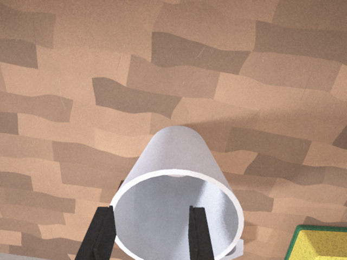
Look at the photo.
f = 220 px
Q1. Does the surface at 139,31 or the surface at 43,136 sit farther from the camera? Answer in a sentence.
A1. The more distant is the surface at 43,136.

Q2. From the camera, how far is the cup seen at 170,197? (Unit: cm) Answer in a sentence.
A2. The camera is 19.2cm from the cup seen at 170,197.

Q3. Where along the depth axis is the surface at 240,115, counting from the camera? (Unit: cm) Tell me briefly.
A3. 19.0cm, roughly.

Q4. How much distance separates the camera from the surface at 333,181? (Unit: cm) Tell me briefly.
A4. Depth: 21.5cm.

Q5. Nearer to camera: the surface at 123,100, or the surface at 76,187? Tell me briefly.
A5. The surface at 123,100, it seems.

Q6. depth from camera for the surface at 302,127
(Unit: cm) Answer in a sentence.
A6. The camera is 19.3cm from the surface at 302,127.

